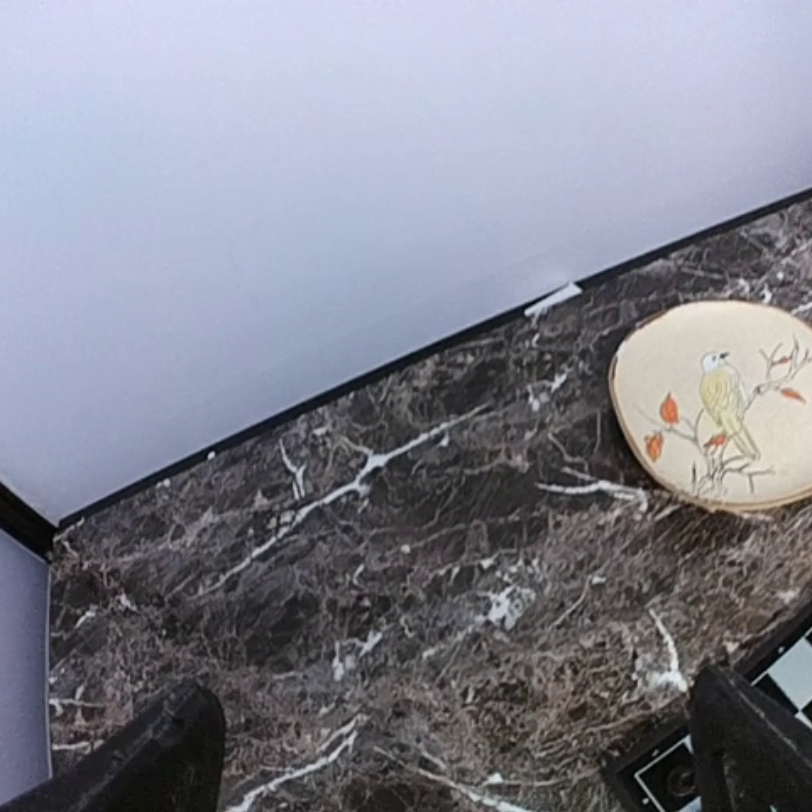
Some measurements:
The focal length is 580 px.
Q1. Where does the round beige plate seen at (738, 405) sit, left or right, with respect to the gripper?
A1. Right.

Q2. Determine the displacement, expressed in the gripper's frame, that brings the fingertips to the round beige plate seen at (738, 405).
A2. Right by 0.216 m, down by 0.072 m, forward by 0.304 m.

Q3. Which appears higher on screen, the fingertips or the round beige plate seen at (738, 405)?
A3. The round beige plate seen at (738, 405).

